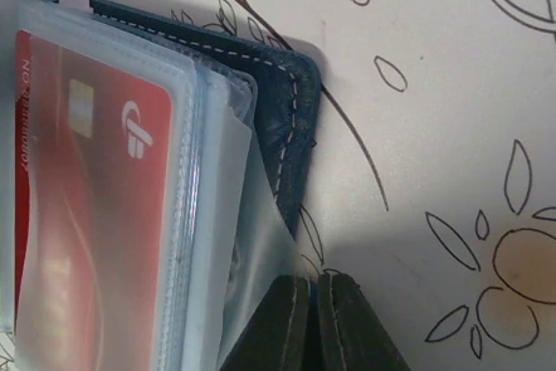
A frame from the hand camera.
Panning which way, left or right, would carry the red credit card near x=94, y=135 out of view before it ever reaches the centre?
right
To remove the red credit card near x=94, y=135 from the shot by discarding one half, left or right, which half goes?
left
